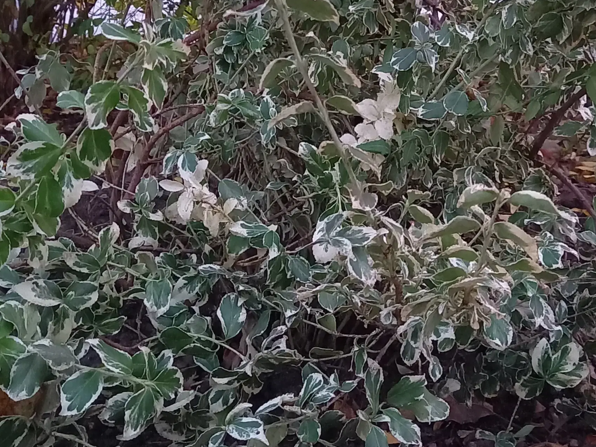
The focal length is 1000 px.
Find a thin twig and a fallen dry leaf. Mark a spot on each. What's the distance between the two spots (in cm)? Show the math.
Thin twig: pixel (154, 142), depth ~ 90.5 cm
Fallen dry leaf: pixel (5, 404), depth ~ 85.8 cm
Offset across the image ~ 25.3 cm
Depth offset = 90.5 - 85.8 = 4.7 cm
Straight-line distance = sqrt(offset across the image**2 + depth offset**2) = sqrt(25.3**2 + 4.7**2) = 25.7 cm
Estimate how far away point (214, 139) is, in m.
0.914
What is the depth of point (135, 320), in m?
1.027
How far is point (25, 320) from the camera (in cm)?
72.7
